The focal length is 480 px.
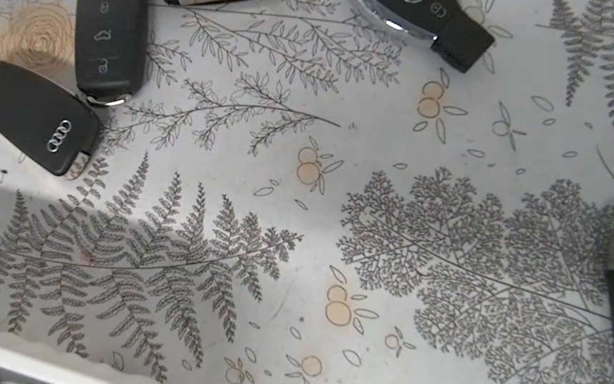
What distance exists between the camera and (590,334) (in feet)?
0.716

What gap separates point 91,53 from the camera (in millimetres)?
217

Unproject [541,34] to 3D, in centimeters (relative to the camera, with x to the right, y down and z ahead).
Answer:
(10.4, -6.6, 23.9)

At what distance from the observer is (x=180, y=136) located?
22.8cm

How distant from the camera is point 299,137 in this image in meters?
0.229

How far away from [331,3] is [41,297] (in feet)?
0.633

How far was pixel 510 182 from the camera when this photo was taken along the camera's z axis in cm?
22.8

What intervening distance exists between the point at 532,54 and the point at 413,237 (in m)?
0.095

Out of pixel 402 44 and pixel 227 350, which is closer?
pixel 227 350

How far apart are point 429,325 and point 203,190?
114mm

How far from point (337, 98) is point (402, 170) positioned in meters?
0.043

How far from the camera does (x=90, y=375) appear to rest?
0.148 m

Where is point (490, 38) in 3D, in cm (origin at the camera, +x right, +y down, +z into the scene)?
(7.7, -6.2, 22.4)

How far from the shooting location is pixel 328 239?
222 mm

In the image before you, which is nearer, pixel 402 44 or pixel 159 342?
pixel 159 342

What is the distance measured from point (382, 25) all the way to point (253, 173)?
90mm

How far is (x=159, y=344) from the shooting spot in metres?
0.212

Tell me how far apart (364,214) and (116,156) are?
0.397 ft

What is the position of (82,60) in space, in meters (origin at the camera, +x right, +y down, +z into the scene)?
(-0.108, -0.059, 0.217)

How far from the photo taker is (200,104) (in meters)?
0.231
